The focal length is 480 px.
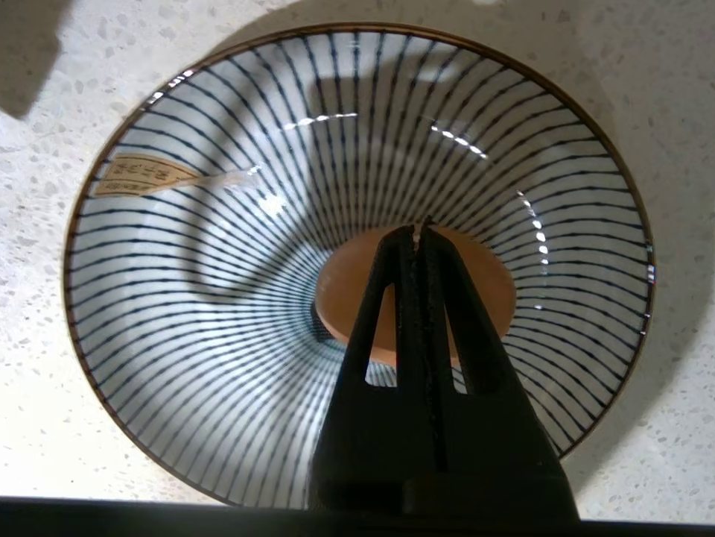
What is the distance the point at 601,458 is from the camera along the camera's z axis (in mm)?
221

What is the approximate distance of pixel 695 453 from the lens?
220 millimetres

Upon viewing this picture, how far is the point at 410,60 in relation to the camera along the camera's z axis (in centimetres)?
13.5

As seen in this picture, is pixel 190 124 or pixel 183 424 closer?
pixel 190 124

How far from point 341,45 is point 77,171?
3.82 inches

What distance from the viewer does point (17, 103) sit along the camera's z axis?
0.497ft

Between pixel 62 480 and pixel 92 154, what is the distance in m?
0.159

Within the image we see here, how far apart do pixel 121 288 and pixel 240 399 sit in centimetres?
5.9

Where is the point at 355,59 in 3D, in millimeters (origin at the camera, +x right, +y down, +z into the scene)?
(-1, -58, 134)

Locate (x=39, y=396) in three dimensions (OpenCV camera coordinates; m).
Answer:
(-0.133, 0.053, 0.204)

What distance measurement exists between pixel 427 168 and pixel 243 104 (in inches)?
2.29

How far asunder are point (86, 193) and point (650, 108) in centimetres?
17.8

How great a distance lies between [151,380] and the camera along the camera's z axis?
17.1 centimetres

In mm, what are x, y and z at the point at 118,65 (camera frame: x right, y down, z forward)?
(-72, -61, 147)

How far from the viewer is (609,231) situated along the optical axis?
0.148 meters

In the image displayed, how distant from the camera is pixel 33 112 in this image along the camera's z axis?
0.153 meters

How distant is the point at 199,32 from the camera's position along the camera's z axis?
0.468 ft

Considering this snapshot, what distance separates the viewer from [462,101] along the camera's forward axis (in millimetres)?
140
